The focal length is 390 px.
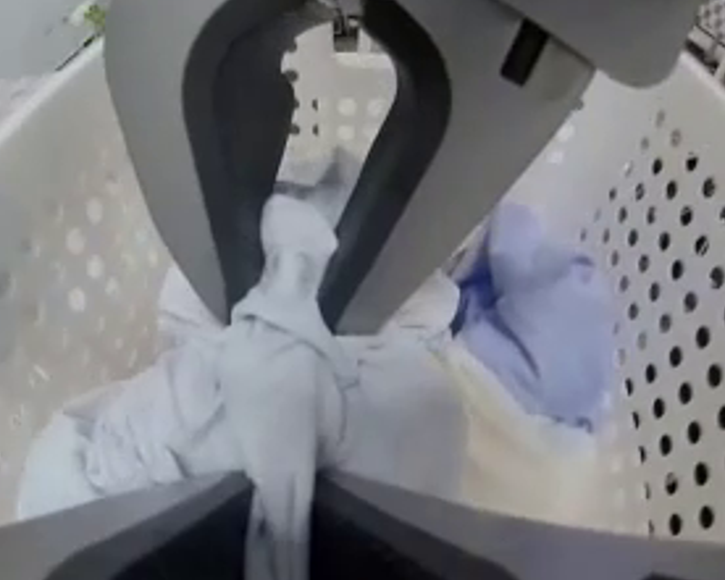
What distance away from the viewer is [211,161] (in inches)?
3.35

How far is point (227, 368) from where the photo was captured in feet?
0.35

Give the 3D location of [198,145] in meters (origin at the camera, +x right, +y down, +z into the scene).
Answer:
(-0.036, -0.034, 0.082)

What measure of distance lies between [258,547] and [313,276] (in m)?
0.08

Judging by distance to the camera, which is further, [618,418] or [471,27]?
[618,418]

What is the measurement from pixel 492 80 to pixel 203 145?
0.06 m

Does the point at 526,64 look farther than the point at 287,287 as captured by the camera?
No

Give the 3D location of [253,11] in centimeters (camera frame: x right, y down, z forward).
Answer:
(-2.0, -5.7, 6.8)

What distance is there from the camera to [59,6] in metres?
1.76

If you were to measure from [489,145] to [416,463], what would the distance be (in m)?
0.09

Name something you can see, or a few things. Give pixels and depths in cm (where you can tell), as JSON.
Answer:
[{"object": "lavender-blue garment", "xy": [537, 318]}, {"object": "basket wall", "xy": [715, 381]}, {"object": "pale blue-white garment", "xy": [156, 421], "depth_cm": 10.5}]

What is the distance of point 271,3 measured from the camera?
6.8 cm

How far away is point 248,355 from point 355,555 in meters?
0.06

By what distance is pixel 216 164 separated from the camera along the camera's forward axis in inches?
3.39

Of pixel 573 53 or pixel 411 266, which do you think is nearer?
pixel 573 53

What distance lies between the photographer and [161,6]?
63 millimetres

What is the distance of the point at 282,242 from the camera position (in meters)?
0.10

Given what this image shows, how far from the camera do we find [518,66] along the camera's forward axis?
0.238 ft
